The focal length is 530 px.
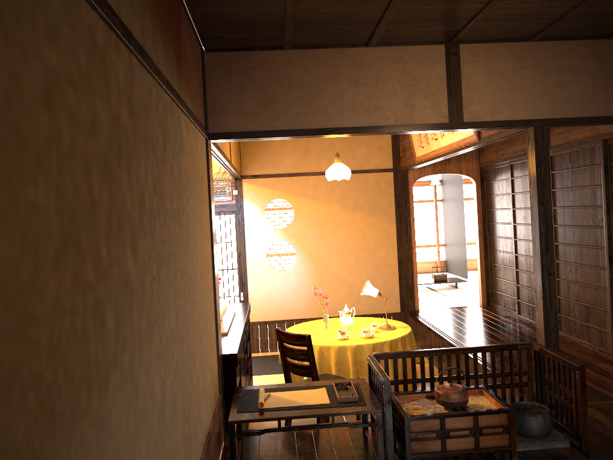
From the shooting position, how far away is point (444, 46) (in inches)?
145

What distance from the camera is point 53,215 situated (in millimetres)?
1005

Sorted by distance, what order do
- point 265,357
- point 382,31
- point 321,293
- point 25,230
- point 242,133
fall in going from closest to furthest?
point 25,230 → point 382,31 → point 242,133 → point 321,293 → point 265,357

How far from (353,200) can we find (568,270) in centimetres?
298

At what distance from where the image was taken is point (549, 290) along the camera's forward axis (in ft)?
12.3

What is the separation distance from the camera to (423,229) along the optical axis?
16209 millimetres

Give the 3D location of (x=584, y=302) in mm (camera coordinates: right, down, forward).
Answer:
(2755, 712, 5313)

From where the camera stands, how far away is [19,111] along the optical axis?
883mm

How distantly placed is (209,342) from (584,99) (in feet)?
9.99

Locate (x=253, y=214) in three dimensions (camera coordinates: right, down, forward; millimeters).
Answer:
(-748, -225, 7486)

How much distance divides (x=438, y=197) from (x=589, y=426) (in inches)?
519

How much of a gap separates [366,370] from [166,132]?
3419 mm

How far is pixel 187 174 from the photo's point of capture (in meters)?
2.65

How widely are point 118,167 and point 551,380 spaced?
3.16 meters

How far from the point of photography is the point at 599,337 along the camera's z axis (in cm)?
511

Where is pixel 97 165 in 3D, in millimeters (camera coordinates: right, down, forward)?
(-500, -155, 1275)

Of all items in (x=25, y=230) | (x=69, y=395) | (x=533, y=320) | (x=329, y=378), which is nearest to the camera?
(x=25, y=230)

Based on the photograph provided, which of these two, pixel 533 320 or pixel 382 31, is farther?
pixel 533 320

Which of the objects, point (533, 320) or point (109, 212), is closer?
point (109, 212)

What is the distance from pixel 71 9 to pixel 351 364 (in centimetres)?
420

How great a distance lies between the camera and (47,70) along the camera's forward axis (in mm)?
1008

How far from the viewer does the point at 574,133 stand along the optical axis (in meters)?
5.26
